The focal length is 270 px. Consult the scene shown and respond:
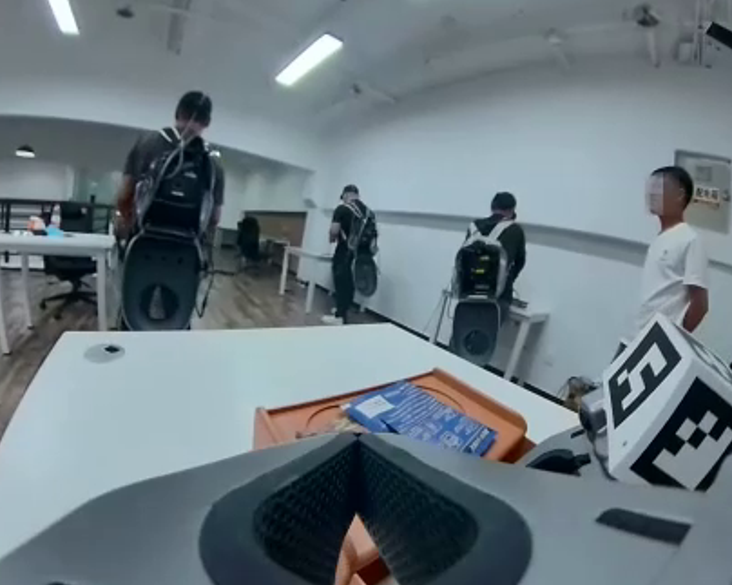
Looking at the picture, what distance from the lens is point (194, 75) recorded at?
9.329 feet

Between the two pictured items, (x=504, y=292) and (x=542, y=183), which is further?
(x=542, y=183)

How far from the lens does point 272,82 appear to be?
3.429 m

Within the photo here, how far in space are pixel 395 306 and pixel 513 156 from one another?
213.4cm

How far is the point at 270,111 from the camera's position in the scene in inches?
145.19

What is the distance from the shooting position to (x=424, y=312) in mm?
3132

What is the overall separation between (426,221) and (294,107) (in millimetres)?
2945

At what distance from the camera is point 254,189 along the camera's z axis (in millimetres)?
6117

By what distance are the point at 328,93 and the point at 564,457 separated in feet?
15.206

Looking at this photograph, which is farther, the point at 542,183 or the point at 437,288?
the point at 437,288

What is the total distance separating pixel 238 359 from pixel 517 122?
2999mm

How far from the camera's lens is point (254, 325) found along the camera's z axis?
2523 mm

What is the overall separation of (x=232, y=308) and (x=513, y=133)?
3.396 meters

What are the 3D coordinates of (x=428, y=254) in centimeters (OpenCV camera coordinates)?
(71.8, -43.9, 310.2)

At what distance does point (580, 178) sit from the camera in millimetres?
1867

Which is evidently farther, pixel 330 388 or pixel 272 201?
pixel 272 201

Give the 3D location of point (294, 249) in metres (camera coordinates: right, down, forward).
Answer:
(-0.983, -0.605, 3.679)

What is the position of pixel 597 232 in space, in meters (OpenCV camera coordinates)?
(1.840, -0.485, 1.811)

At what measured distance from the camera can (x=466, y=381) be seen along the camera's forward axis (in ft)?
1.754

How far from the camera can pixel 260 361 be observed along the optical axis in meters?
0.437

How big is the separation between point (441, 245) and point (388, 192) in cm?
105.8

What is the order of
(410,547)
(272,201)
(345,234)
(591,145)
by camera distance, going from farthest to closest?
(272,201), (345,234), (591,145), (410,547)

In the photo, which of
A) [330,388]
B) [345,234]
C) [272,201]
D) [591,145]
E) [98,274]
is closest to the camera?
[330,388]
